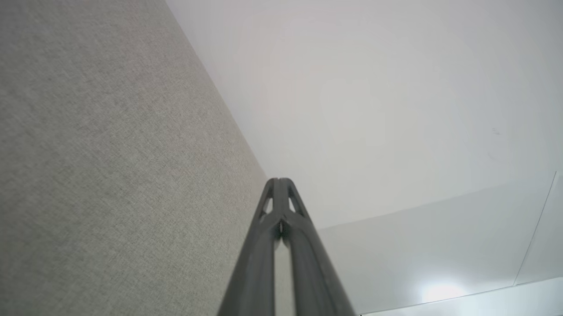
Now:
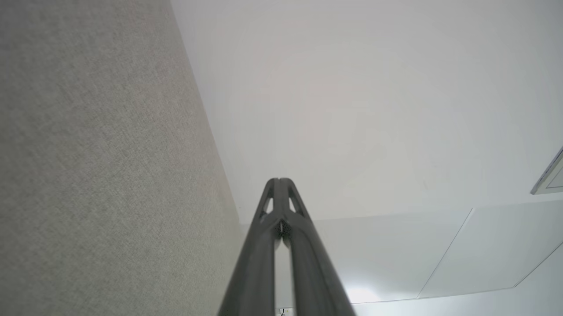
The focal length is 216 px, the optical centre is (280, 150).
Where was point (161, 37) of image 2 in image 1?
[196, 87]
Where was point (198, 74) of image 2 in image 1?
[231, 106]
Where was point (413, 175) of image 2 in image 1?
[471, 150]
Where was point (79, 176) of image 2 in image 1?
[162, 212]
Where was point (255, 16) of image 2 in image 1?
[268, 41]
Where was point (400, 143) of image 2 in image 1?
[445, 119]
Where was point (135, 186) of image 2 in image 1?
[203, 213]
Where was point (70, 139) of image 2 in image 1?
[151, 185]
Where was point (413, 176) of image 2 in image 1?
[472, 150]
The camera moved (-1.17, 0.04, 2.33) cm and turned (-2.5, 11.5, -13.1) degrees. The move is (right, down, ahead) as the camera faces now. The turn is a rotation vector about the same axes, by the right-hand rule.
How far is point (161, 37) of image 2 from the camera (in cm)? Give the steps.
Same point in image 1: (196, 87)
Lens distortion: small
Without the rotation = (196, 87) rotated by (2.5, -11.5, 13.1) degrees = (160, 45)
Shift in y = 45 − 37 = 8 px, too small to triangulate
Depth by eye ≈ 26.6 cm
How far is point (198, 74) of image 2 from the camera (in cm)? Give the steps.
Same point in image 1: (231, 106)
Lens distortion: small
Without the rotation = (231, 106) rotated by (2.5, -11.5, 13.1) degrees = (196, 77)
Shift in y = 77 − 74 = 3 px, too small to triangulate
Depth by eye ≈ 53.7 cm
